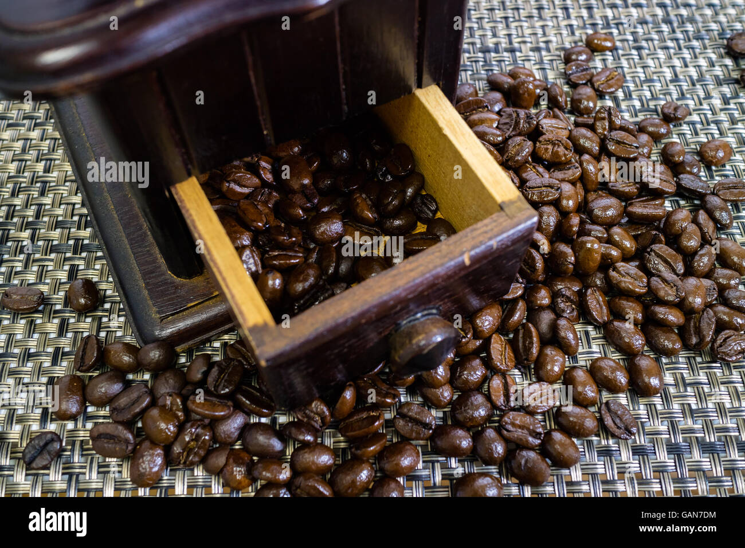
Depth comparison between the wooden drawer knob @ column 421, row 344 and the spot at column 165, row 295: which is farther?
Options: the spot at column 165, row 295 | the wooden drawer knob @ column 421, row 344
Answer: the spot at column 165, row 295
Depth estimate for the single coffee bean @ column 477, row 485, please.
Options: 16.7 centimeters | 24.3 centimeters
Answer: 24.3 centimeters
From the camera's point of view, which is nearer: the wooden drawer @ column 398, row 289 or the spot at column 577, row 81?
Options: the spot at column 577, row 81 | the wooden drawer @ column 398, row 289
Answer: the wooden drawer @ column 398, row 289
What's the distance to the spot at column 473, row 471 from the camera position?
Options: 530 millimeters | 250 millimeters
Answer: 250 millimeters
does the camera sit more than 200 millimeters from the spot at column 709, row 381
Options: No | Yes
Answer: Yes
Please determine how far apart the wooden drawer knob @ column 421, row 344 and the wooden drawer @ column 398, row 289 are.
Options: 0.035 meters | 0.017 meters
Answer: 0.017 meters
